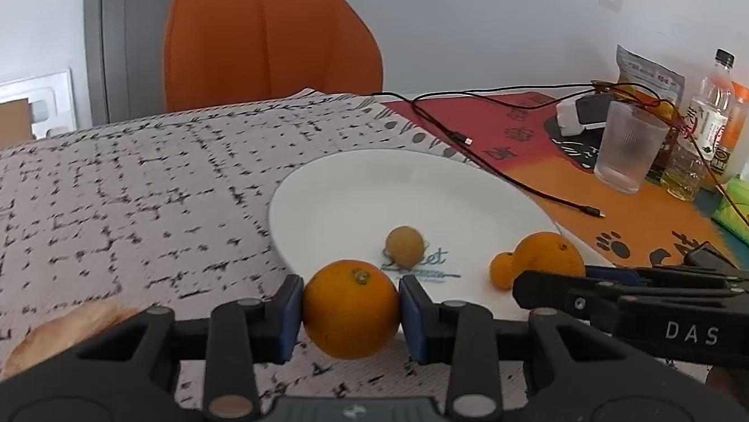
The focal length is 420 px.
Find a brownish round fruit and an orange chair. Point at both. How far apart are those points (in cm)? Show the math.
Brownish round fruit: at (405, 247), depth ~ 27.1 cm
Orange chair: at (269, 43), depth ~ 79.0 cm
Difference across the image ~ 38.6 cm
Depth difference = 79.0 - 27.1 = 51.9 cm
Straight-line distance = sqrt(difference across the image**2 + depth difference**2) = sqrt(38.6**2 + 51.9**2) = 64.7 cm
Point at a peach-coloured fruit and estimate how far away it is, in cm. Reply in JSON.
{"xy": [73, 330], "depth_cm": 17.0}
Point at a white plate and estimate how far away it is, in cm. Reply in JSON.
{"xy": [385, 186], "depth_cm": 34.1}
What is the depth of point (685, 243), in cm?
36.5
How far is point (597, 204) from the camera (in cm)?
42.0
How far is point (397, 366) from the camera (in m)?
0.212
